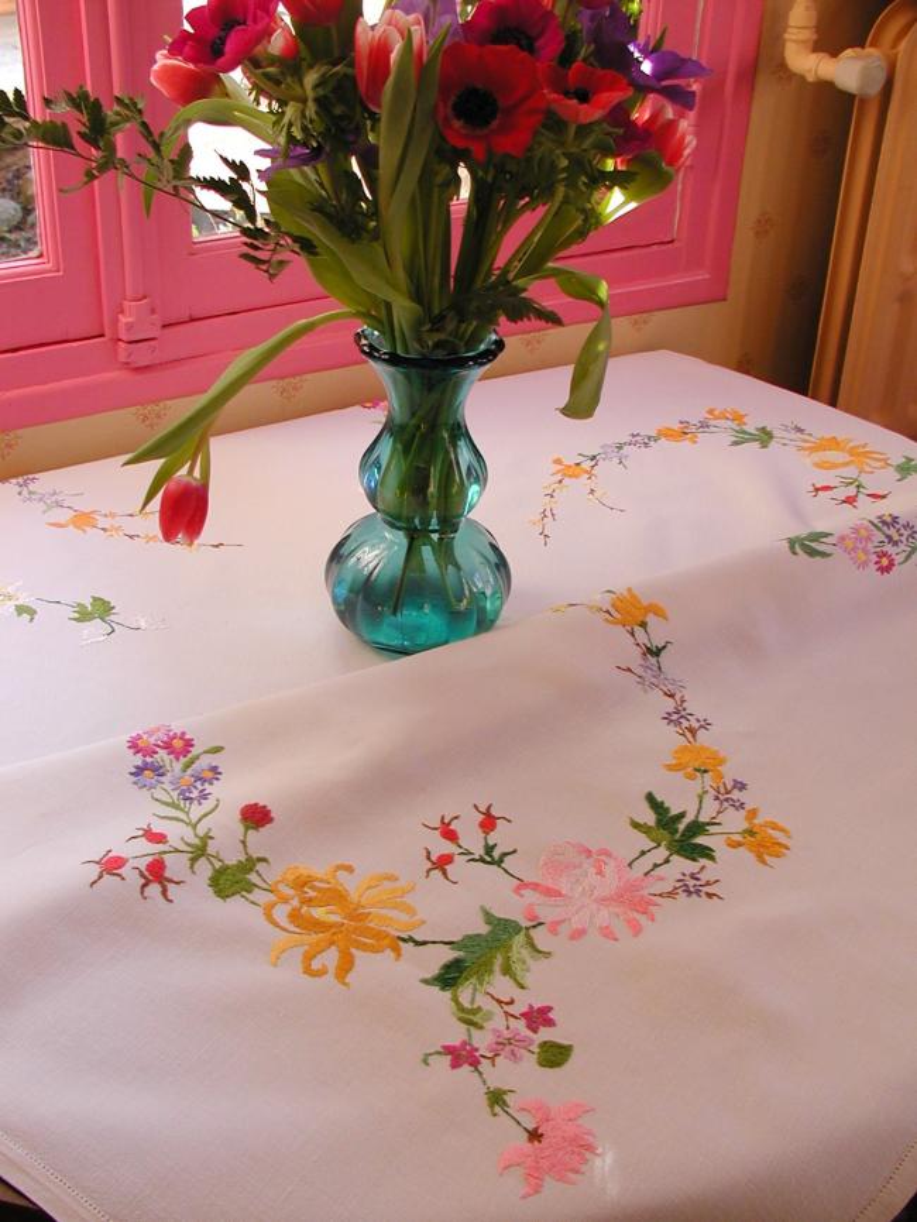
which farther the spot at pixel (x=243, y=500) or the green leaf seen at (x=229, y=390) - the spot at pixel (x=243, y=500)
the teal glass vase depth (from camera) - 1.53 m
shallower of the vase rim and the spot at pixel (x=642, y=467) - the vase rim
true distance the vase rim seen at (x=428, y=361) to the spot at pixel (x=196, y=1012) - 0.47 m
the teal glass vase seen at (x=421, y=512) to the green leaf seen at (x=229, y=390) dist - 0.18 m
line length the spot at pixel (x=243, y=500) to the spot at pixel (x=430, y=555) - 0.35 m
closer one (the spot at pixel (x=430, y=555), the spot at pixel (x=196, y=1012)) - the spot at pixel (x=196, y=1012)
